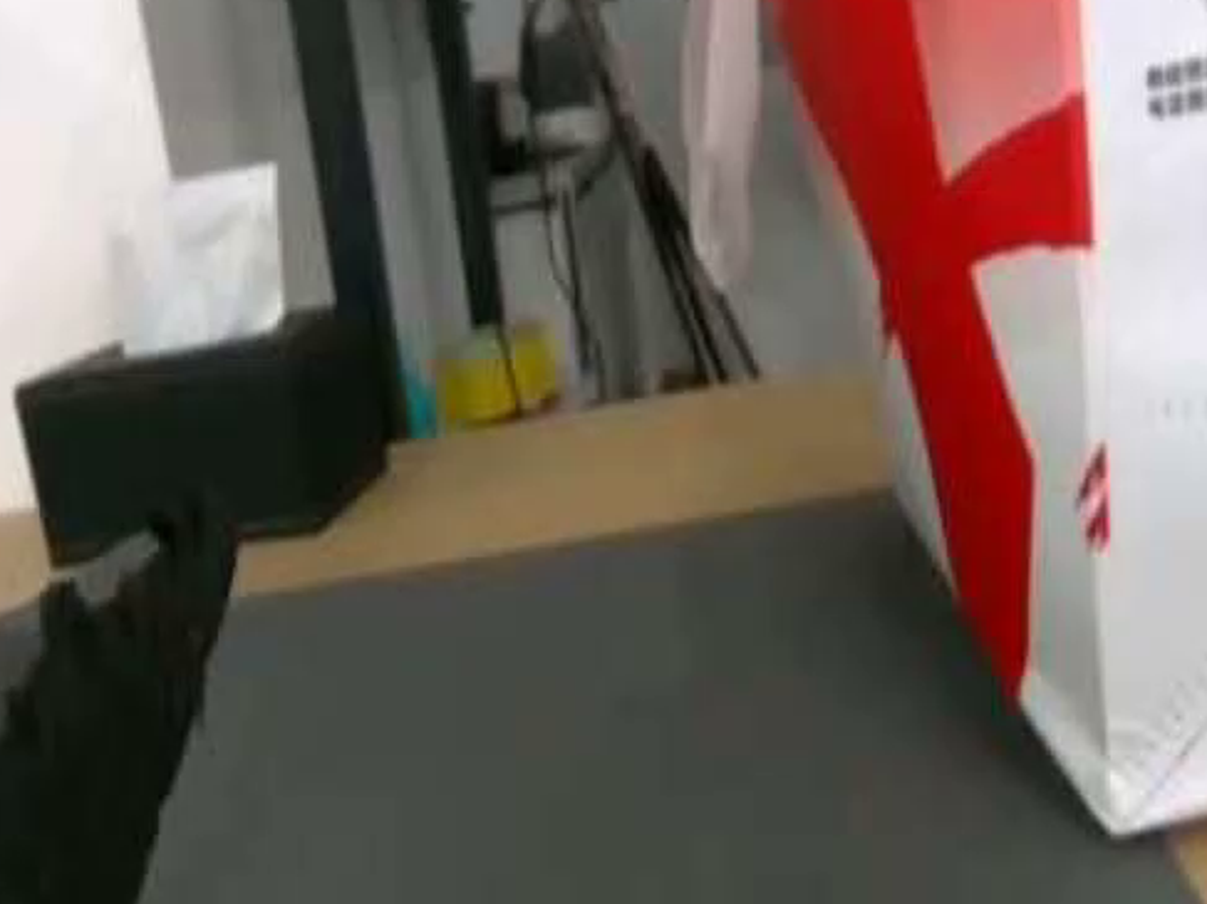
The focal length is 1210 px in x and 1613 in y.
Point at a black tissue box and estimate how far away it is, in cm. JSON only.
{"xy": [266, 429], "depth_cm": 75.6}
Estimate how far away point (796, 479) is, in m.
0.688
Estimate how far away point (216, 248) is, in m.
0.817
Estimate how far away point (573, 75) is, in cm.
266.9
